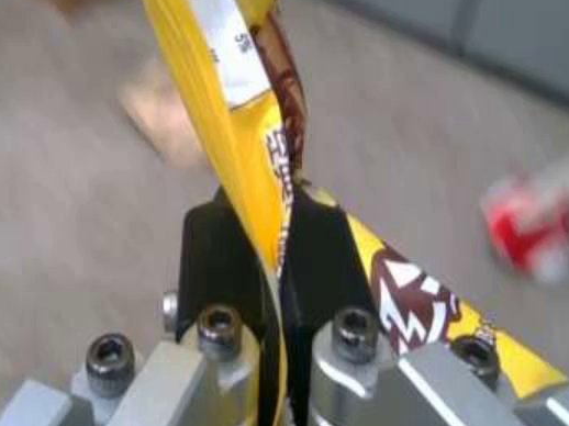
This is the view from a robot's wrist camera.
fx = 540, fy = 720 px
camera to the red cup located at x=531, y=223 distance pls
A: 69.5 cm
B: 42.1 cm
A
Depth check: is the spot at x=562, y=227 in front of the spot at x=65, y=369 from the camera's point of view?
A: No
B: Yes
A
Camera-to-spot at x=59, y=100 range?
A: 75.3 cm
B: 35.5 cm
A
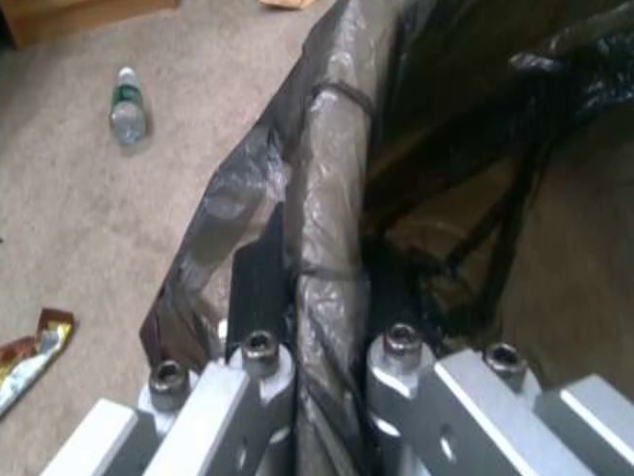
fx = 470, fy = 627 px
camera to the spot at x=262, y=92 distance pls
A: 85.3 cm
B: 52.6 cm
A
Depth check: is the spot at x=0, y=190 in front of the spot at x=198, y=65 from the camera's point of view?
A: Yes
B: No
A
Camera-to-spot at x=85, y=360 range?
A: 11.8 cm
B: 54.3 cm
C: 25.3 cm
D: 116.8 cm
B
